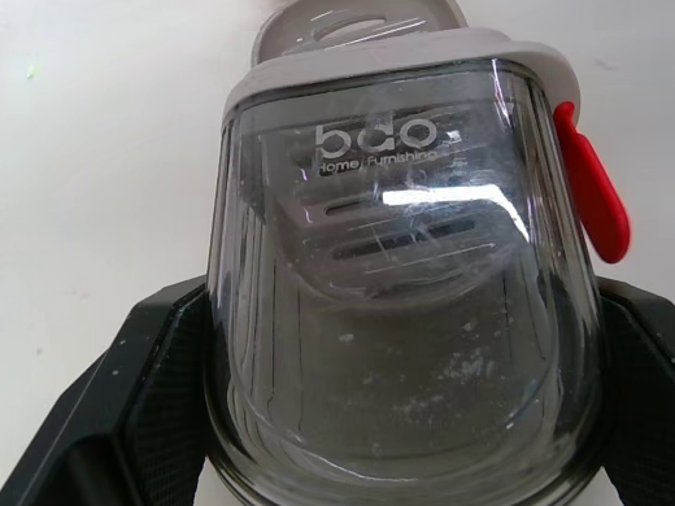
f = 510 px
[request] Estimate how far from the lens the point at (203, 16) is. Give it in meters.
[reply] The depth is 0.163 meters.
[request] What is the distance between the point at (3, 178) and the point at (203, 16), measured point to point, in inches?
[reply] Close to 3.3 inches.
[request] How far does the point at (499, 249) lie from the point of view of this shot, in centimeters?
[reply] I'd estimate 7.9 centimeters.
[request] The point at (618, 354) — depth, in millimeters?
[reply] Estimated at 77 millimeters.
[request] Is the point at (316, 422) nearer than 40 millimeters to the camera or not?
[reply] no
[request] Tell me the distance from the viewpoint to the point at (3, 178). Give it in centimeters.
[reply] 16.4 centimeters from the camera.
